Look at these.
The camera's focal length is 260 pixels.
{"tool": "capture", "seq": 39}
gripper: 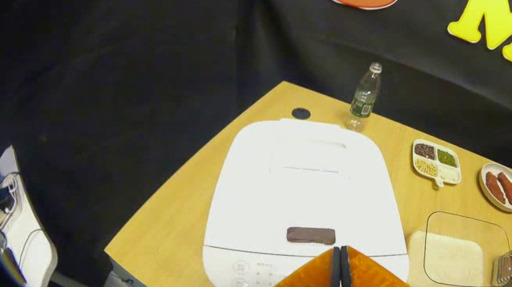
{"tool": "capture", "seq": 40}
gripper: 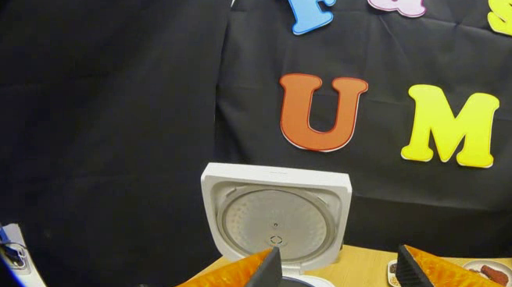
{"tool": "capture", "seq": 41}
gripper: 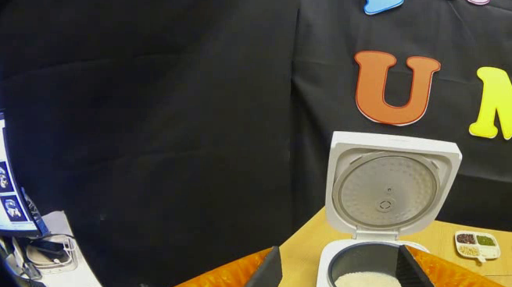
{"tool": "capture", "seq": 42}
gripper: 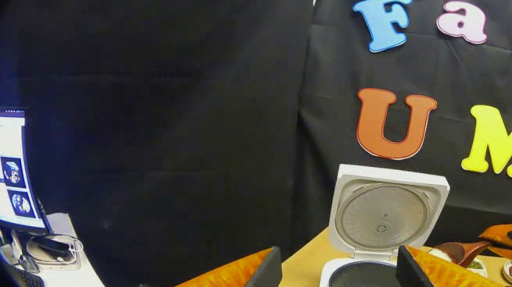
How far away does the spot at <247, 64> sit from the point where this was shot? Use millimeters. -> 860 mm
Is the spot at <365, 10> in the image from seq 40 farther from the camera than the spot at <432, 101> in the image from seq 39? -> yep
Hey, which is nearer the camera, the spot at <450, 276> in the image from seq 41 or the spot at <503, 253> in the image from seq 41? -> the spot at <450, 276> in the image from seq 41
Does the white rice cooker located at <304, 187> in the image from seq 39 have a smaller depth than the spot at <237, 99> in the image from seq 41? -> yep
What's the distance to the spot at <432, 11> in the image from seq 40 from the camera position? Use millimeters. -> 608 mm
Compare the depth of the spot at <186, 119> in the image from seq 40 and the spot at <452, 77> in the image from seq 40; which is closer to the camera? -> the spot at <452, 77> in the image from seq 40
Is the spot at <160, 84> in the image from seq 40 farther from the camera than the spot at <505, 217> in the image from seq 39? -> yep
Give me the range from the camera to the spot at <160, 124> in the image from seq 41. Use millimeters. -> 700 mm
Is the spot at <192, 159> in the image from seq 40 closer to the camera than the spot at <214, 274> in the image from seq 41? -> nope
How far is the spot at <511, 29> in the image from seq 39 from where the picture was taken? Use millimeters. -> 349 mm
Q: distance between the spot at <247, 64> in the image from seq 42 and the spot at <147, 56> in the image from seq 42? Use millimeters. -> 370 mm
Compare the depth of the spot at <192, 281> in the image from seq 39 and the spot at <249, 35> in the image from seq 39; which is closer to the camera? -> the spot at <192, 281> in the image from seq 39
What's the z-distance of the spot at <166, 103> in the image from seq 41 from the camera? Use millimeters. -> 699 mm
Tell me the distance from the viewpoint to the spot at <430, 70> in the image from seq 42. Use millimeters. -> 748 mm
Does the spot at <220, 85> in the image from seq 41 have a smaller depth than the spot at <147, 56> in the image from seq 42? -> nope
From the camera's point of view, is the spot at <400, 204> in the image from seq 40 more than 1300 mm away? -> nope
